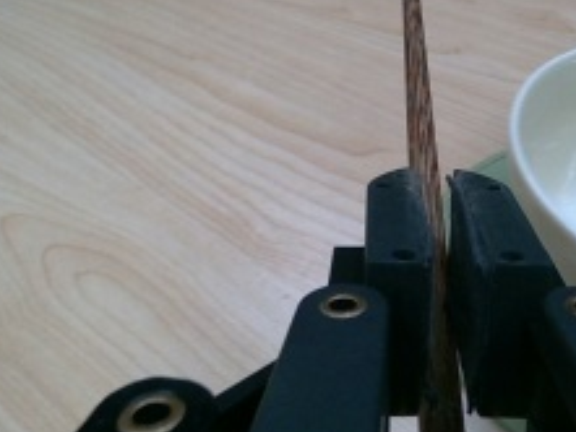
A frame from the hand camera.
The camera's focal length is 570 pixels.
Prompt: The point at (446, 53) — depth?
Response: about 31.5 centimetres

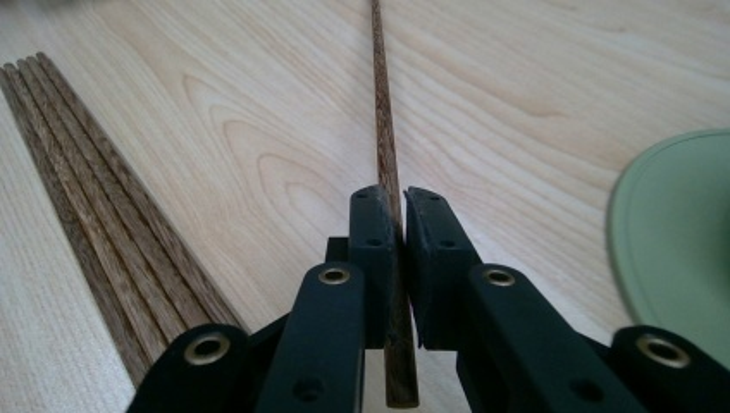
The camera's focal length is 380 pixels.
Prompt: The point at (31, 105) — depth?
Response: about 18.8 centimetres

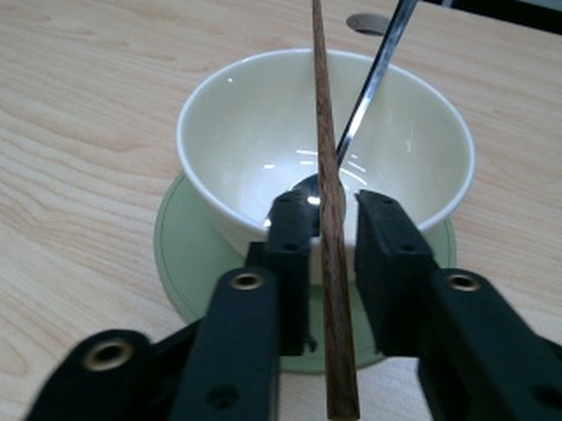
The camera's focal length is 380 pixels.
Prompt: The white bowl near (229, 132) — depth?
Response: about 18.9 centimetres

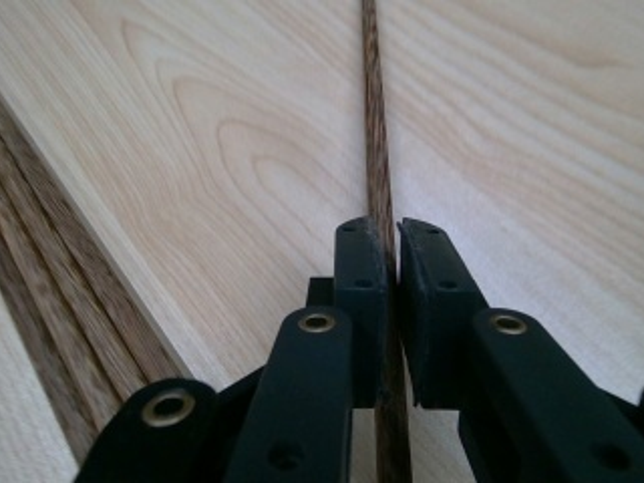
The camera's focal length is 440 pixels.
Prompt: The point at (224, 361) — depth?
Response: about 11.4 centimetres

